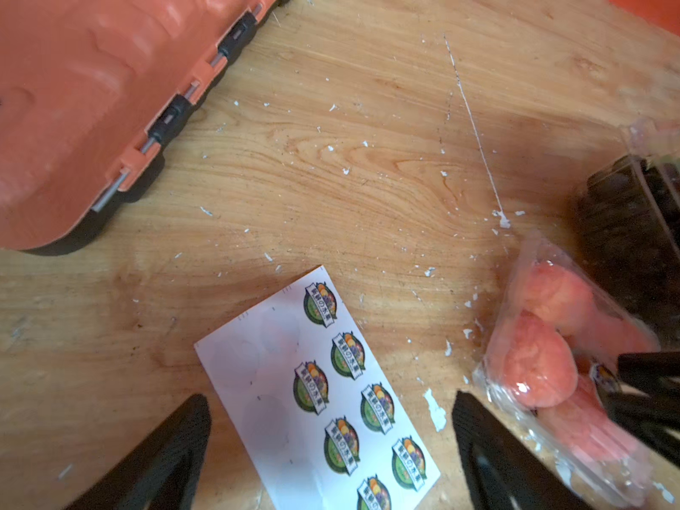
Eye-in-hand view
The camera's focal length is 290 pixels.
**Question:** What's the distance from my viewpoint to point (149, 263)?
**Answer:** 13.1 cm

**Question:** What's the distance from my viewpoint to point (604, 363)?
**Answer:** 16.3 cm

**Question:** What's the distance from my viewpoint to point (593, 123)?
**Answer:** 30.9 cm

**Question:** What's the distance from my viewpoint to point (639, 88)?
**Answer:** 37.5 cm

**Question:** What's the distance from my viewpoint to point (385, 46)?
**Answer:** 23.3 cm

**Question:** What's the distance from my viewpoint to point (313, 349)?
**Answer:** 14.8 cm

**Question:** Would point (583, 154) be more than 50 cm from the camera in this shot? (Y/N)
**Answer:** N

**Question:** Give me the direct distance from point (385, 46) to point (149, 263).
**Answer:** 23.2 cm

